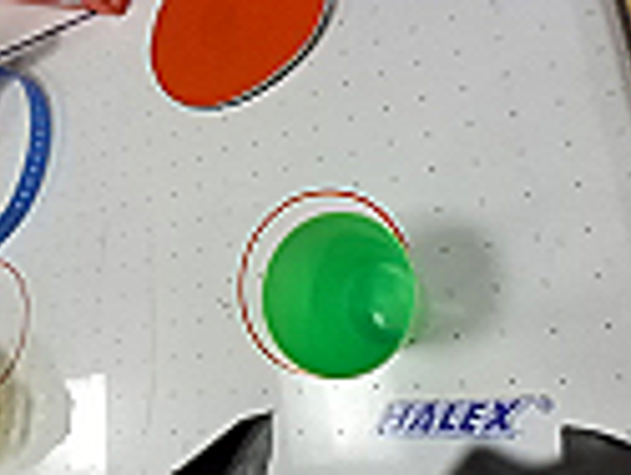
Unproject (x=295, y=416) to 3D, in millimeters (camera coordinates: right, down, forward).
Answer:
(-12, 116, 296)

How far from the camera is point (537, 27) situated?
270 millimetres

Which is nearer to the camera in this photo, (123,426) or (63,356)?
(123,426)

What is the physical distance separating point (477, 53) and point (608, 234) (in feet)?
0.46

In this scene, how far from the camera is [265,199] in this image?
338 millimetres

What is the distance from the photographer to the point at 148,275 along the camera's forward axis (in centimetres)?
37.5

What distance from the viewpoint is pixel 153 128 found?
404mm

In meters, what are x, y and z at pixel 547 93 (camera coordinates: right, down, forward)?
(0.138, -0.086, 0.260)

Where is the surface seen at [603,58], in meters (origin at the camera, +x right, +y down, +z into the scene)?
(0.166, -0.104, 0.250)

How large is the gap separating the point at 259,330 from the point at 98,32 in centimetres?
34.7

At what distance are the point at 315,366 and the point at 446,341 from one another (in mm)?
89

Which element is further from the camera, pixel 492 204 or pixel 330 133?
pixel 330 133

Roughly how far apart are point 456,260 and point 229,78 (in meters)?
0.23

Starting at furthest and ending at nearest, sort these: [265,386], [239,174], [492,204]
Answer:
1. [239,174]
2. [265,386]
3. [492,204]

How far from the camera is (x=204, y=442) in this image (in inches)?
12.78

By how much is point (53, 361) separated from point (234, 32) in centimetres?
31.4

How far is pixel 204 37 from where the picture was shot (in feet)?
1.26

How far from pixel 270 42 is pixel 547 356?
0.29 metres

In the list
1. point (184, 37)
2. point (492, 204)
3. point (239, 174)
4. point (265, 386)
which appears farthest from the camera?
point (184, 37)

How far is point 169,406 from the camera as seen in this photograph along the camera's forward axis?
0.34m

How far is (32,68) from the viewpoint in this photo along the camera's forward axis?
19.74 inches

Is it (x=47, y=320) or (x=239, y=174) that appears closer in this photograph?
(x=239, y=174)

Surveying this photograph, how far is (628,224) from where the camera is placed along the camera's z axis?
229mm
